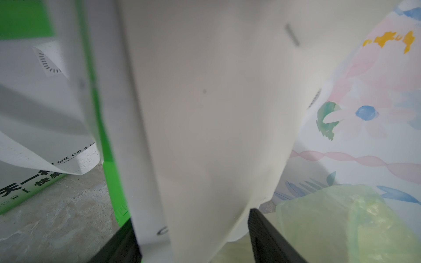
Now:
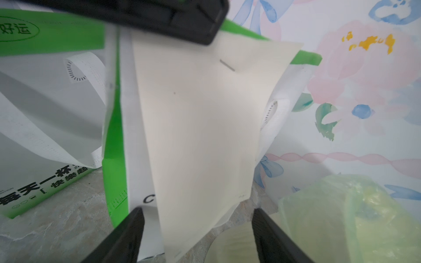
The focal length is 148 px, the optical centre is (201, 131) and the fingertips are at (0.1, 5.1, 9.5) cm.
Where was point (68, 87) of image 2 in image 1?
[43, 80]
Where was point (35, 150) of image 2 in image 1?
[5, 160]
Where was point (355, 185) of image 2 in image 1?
[358, 199]
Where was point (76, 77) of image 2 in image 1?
[53, 69]
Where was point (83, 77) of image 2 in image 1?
[58, 69]
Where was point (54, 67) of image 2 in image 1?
[22, 57]
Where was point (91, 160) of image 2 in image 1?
[75, 165]
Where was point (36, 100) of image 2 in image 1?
[3, 97]
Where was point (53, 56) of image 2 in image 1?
[18, 43]
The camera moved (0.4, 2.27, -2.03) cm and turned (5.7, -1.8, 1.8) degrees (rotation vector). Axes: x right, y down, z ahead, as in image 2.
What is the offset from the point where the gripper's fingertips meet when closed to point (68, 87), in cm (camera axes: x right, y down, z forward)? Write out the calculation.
Same point in image 1: (43, 80)
Lens distortion: small
Without the rotation = (43, 80) rotated by (-5.7, 1.8, -1.8) degrees = (55, 102)
Disparity in y = 102 - 87 = 15 px
Pixels from centre = 102 - 131 = -29 px
Depth = (focal length * move down - pixels from centre * move ahead) / disparity = (148 * 2.27 - (-29) * (-2.03)) / 15 = (335.96 - 58.87) / 15 = 277.09 / 15 = 18.5 cm
Right of the camera ~ -16.7 cm
Down from the camera ~ -5.2 cm
Offset = (right, down, depth) - fingertips = (-16.7, -5.2, 18.5) - (0.1, 5.1, 9.5) = (-16.8, -10.3, 9.0) cm
Between the fingers? no
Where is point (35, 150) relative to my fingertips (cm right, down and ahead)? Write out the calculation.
Same point in image 1: (5, 160)
Lens distortion: small
Without the rotation = (5, 160) rotated by (-5.7, 1.8, -1.8) degrees = (14, 180)
Disparity in y = 180 - 150 = 30 px
Pixels from centre = 180 - 131 = 49 px
Depth = (focal length * move down - pixels from centre * move ahead) / disparity = (148 * 2.27 - 49 * (-2.03)) / 30 = (335.96 - (-99.47)) / 30 = 435.43 / 30 = 14.5 cm
Right of the camera = (x - centre x) * depth / focal length = (35 - 201) * 14.5 / 148 = -16.3 cm
Down from the camera = (y - centre y) * depth / focal length = (150 - 131) * 14.5 / 148 = 1.9 cm
Offset = (right, down, depth) - fingertips = (-16.3, 1.9, 14.5) - (0.1, 5.1, 9.5) = (-16.4, -3.2, 5.0) cm
Between the fingers? no
